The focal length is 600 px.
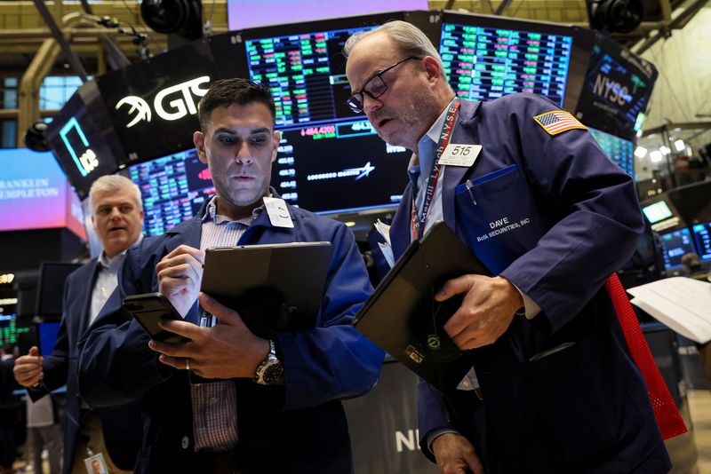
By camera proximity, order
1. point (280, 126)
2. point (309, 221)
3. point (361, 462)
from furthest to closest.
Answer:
point (280, 126) > point (361, 462) > point (309, 221)

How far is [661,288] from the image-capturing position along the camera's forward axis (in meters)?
2.39

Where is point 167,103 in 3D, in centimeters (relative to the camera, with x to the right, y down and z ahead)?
(-136, -97, 432)

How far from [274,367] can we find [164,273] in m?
0.37

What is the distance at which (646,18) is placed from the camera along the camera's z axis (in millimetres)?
12406

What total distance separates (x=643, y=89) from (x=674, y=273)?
4639 millimetres

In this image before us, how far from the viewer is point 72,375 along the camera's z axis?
11.0 feet

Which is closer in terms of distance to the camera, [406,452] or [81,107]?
[406,452]

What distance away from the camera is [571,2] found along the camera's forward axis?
36.7ft

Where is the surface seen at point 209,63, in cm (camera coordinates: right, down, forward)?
(-103, -122, 420)

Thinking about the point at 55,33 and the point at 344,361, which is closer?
the point at 344,361

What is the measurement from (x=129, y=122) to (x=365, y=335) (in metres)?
3.68

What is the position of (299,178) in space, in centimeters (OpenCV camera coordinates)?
(-38, -40, 411)

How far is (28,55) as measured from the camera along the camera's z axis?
14469mm

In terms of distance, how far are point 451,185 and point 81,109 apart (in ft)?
13.0

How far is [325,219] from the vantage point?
1980mm

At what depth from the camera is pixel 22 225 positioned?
11531 mm

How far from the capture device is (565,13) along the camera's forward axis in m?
11.1

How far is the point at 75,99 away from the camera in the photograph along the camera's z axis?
465 cm

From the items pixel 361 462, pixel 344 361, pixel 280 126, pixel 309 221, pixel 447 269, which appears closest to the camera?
pixel 447 269

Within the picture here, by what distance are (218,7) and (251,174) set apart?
28.0 feet

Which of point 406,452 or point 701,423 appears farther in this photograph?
point 701,423

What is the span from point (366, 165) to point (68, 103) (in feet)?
8.29
